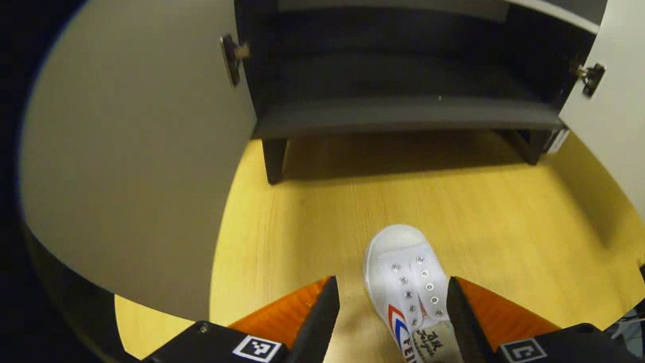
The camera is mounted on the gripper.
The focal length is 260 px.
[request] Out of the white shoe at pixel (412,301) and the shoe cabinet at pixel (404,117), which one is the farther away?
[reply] The shoe cabinet.
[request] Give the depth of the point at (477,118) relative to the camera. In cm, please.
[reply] Approximately 26.6 cm.
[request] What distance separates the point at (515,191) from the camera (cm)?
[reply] Approximately 32.8 cm.
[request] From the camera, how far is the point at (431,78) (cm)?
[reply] Approximately 35.2 cm.
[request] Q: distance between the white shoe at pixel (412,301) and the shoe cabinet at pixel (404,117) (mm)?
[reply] Approximately 232 mm.
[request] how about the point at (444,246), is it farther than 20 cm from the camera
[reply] Yep.
